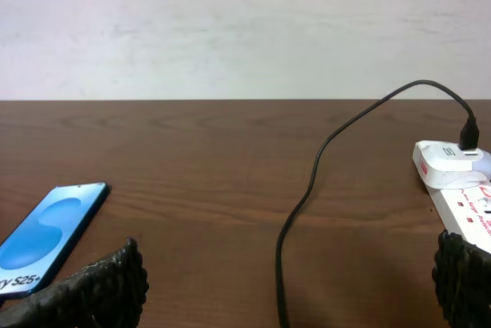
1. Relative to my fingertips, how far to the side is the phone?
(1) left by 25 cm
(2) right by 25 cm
(1)
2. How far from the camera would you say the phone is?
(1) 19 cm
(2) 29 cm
(2)
